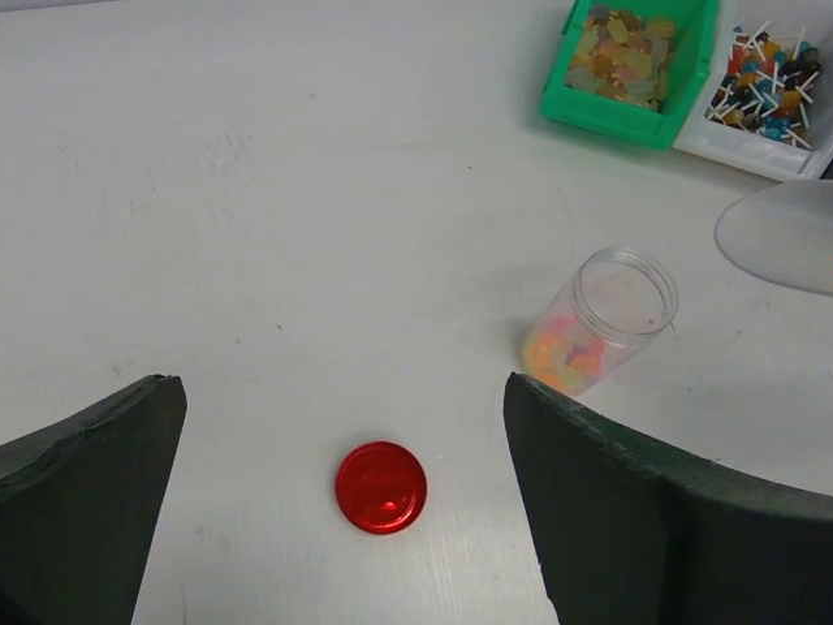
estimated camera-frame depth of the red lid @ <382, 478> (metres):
0.404
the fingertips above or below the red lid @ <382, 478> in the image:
above
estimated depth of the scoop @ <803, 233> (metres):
0.289
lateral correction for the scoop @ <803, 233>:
right
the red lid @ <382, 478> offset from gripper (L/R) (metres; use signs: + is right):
0.026
